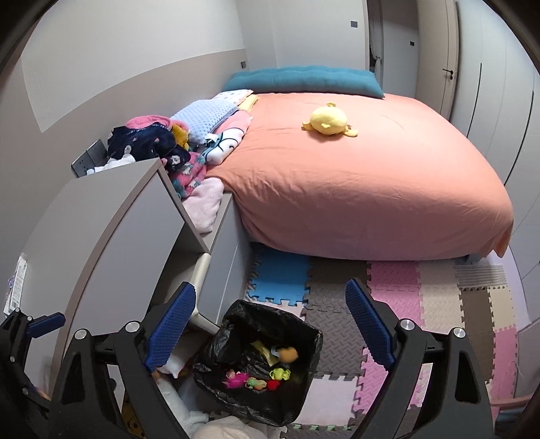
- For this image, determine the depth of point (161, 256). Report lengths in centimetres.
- 38.8 cm
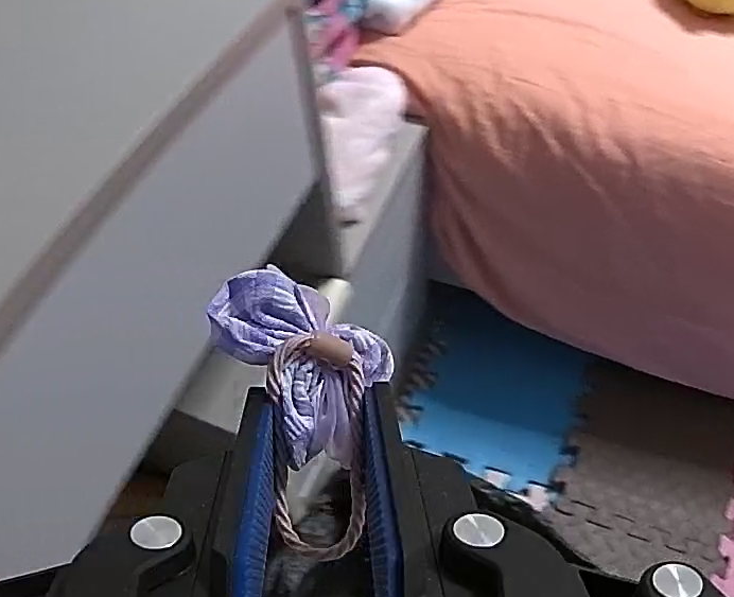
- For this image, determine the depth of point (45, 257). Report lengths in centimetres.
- 26.2 cm
